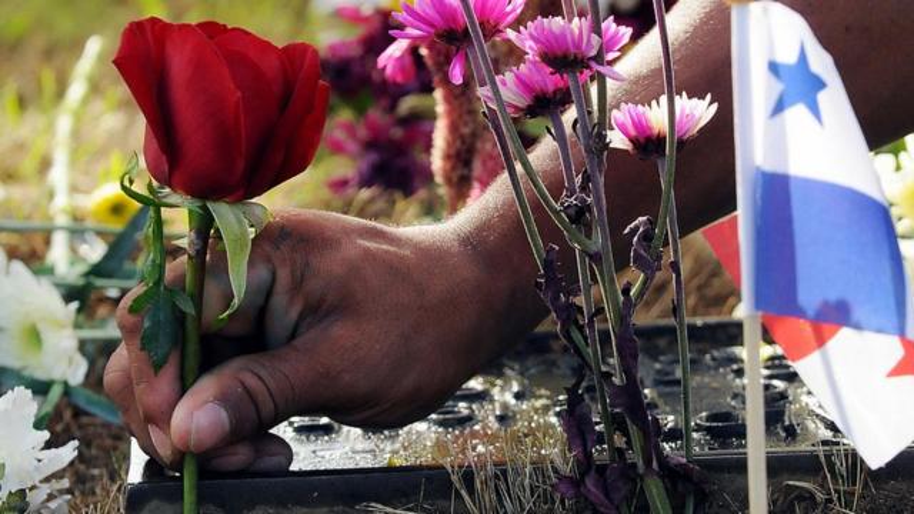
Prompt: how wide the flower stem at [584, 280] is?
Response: For the flower stem at [584, 280], the width is 0.4 cm.

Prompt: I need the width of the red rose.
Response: The true width of the red rose is 7.3 cm.

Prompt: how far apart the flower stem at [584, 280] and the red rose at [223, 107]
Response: The flower stem at [584, 280] and the red rose at [223, 107] are 13.3 cm apart.

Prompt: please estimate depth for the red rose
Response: The red rose lies at roughly 84.2 cm from the camera.

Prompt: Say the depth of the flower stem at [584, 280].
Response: The camera sees the flower stem at [584, 280] at a depth of 85.3 cm.

